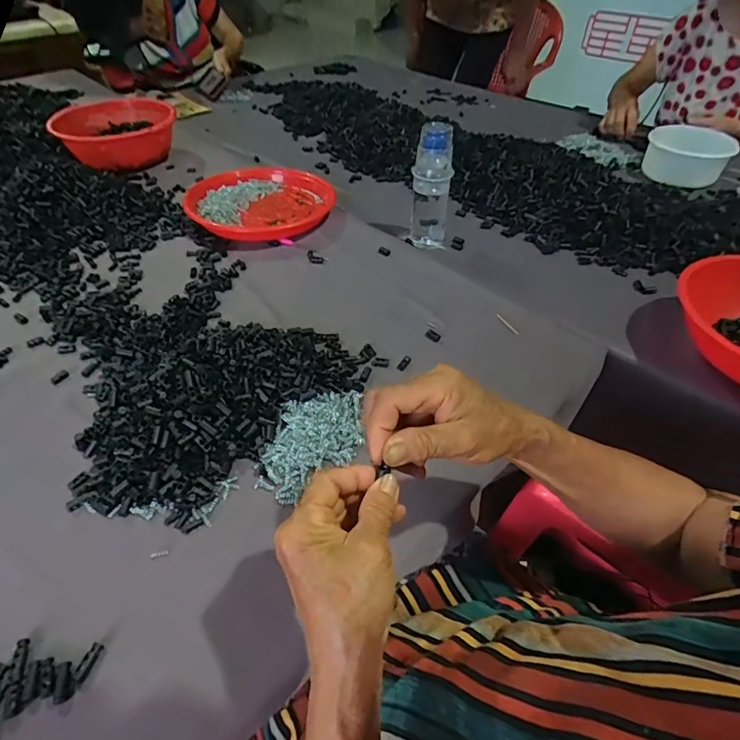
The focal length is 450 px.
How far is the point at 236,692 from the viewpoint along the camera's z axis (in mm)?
328

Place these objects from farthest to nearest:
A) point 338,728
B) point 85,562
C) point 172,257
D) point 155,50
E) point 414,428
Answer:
1. point 155,50
2. point 172,257
3. point 85,562
4. point 414,428
5. point 338,728

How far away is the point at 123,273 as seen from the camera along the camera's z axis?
0.678 meters

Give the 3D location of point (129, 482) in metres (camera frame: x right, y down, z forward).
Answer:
(-0.221, 0.103, 0.418)

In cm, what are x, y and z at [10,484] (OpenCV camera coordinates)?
(-33.8, 10.7, 42.7)

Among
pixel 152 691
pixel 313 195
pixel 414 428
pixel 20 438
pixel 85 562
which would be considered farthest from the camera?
pixel 313 195

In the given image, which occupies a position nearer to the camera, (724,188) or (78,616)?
(78,616)

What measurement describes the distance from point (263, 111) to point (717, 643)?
146.0cm

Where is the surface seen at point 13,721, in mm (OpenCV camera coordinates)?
(-243, 239, 310)

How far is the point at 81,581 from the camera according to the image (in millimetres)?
376

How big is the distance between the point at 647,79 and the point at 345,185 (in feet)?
2.724

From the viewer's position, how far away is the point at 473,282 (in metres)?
0.690

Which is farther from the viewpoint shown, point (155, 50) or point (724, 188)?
point (155, 50)

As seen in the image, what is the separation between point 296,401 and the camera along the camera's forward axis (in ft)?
1.597

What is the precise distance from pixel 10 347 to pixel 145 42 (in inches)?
48.58

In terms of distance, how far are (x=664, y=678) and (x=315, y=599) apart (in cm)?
17.2

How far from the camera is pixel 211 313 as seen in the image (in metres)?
0.614

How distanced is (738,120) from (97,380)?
1.364 metres

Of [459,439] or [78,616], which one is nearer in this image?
[459,439]

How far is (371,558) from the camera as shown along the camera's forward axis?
0.787ft

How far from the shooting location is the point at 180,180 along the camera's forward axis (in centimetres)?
91.4

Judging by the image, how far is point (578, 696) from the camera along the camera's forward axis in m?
0.248

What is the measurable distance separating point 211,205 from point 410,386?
0.653 m
